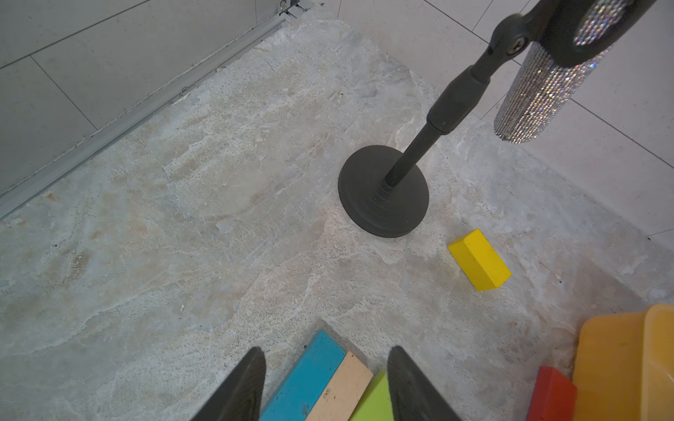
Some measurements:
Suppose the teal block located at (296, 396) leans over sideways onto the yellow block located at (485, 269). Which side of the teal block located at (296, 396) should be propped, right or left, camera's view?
right
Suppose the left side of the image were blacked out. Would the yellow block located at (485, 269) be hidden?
no
